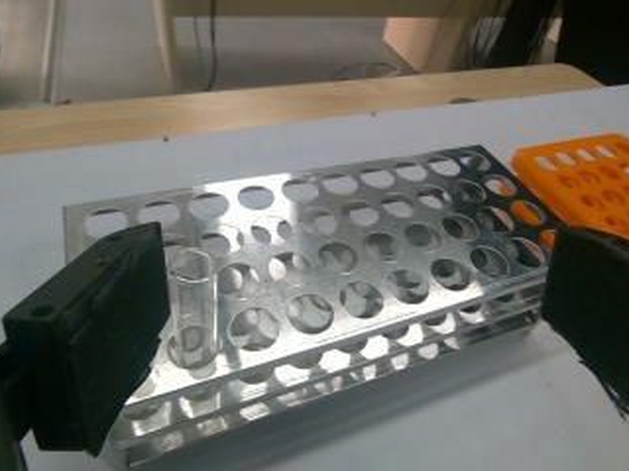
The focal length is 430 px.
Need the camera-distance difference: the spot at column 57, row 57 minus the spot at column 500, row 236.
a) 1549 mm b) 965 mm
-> a
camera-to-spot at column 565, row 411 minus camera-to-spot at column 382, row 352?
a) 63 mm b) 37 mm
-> b
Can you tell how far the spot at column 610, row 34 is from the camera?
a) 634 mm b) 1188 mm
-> b
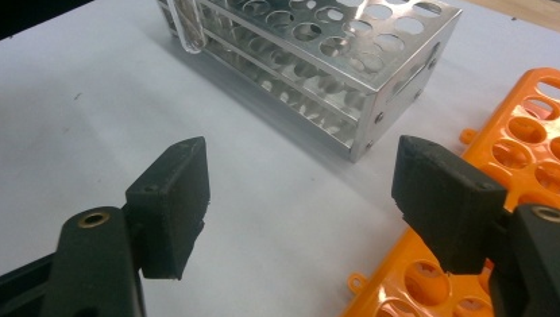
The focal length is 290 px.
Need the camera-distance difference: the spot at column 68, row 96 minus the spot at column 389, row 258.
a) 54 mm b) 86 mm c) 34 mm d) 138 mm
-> d
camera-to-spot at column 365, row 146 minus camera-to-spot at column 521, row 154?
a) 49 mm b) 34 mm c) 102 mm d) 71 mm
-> a
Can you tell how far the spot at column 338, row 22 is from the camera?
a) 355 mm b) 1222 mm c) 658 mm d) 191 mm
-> d
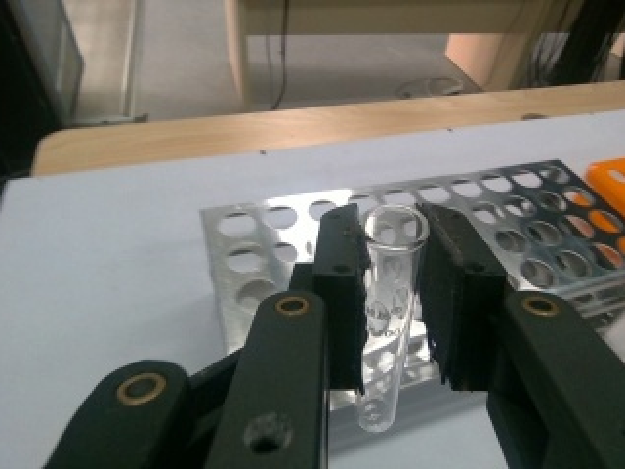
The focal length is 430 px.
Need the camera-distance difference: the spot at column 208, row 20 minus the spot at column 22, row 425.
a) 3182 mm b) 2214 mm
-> b
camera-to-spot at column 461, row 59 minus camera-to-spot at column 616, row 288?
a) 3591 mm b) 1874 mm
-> b
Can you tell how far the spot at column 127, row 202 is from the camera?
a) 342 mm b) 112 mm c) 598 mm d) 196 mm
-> a
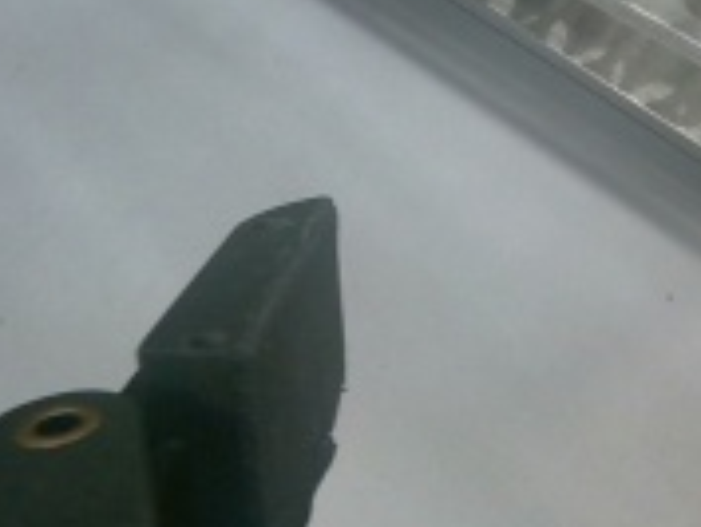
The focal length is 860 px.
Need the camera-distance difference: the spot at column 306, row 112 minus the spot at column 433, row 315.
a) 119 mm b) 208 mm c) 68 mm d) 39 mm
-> d
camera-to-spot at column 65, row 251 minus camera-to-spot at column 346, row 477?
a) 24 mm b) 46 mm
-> b
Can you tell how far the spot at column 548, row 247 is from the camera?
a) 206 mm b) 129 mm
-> a
